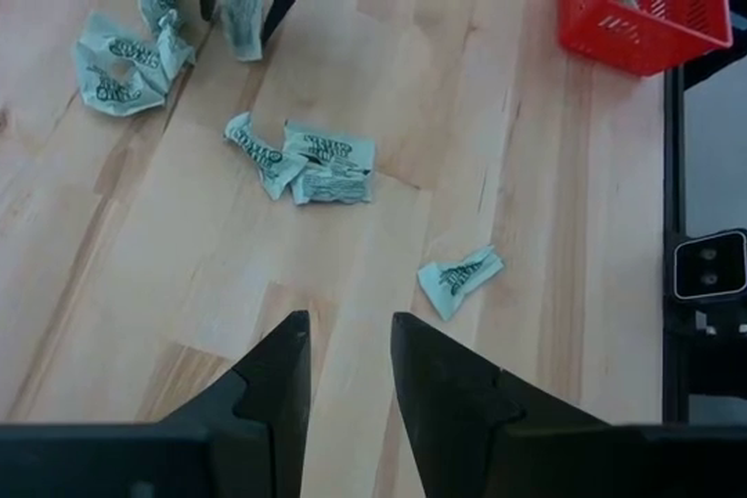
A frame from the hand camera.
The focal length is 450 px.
(1) What is the forward (approach-axis) distance from the jaw tips to the red bin @ (642, 35), in inches? No need to be exact.
Solution: 11 inches
(2) Along the approach direction, how far must the gripper still advance to reach the pale green-and-white packet @ (448, 278), in inches? No need to be exact.
Solution: 6 inches
(3) Which way, up or down in its own camera frame, should the end effector shift to point directly at the red bin @ (642, 35)?
Solution: up
(4) L/R offset to the red bin @ (642, 35) from the tips, in inches? No need to be exact.
Solution: right 9 inches
(5) From the wrist camera view, is the pale green-and-white packet @ (448, 278) on the gripper's left side? Return a boolean.
Solution: false
